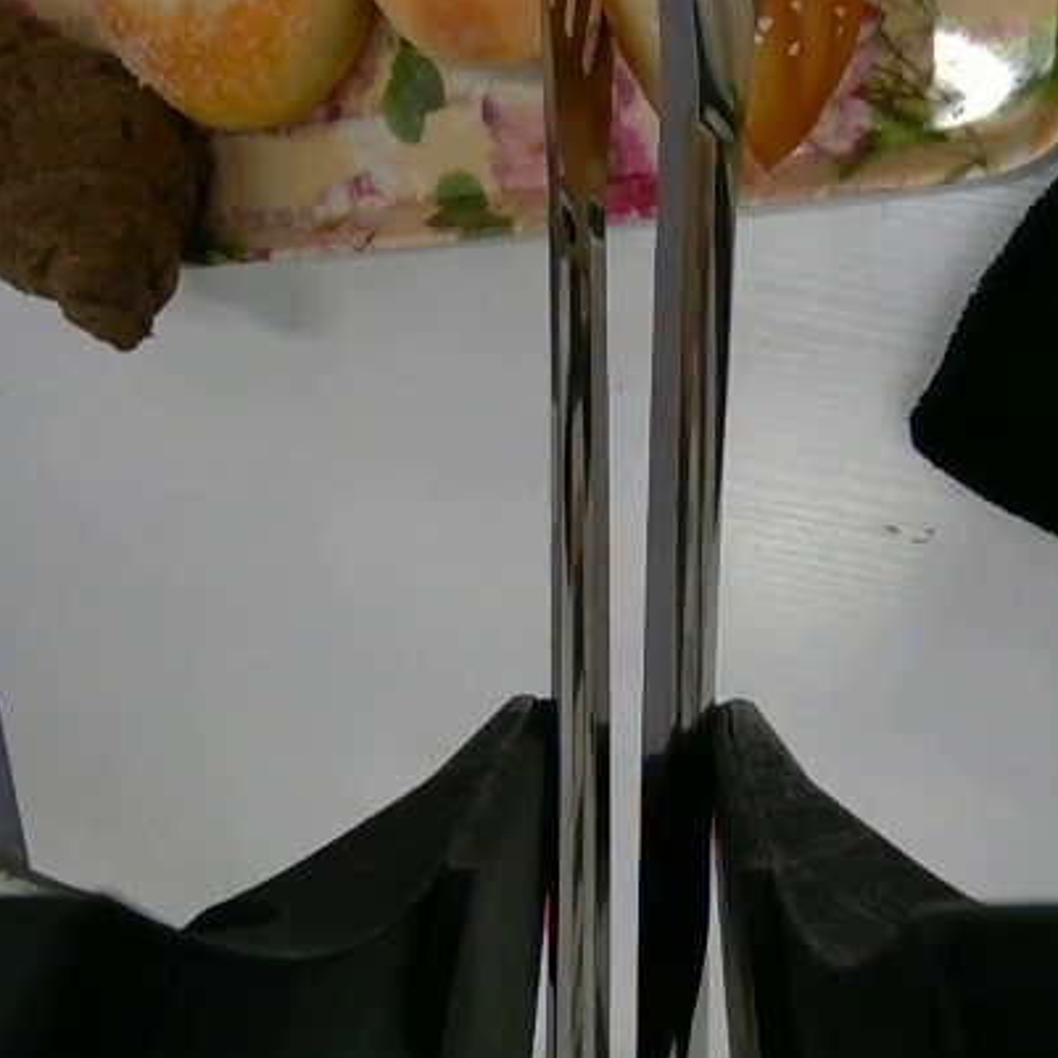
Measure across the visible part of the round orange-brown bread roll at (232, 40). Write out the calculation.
Actual size ~ 6.5 cm
Endpoints: (106, 40), (362, 40)
Apparent size = 362 - 106 = 256 px
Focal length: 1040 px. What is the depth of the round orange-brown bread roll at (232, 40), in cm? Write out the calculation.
Distance from the camera = focal length * actual size / apparent size = 1040 * 6.5 / 256 = 26.4 cm
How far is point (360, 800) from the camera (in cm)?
37.1
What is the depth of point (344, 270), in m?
0.298
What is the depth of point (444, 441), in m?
0.305
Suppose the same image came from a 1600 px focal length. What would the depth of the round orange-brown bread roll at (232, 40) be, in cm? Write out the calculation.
Distance from the camera = focal length * actual size / apparent size = 1600 * 6.5 / 256 = 40.6 cm
